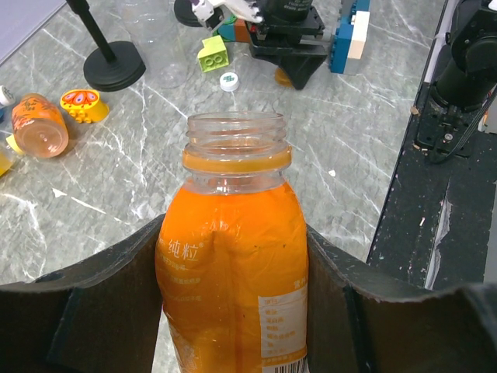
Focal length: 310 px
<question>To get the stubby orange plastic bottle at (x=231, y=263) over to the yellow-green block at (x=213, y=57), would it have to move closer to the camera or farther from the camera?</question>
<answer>Farther.</answer>
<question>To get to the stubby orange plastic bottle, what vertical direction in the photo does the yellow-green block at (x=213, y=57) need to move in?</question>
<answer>Down.</answer>
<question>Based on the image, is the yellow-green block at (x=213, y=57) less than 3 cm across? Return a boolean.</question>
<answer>False</answer>
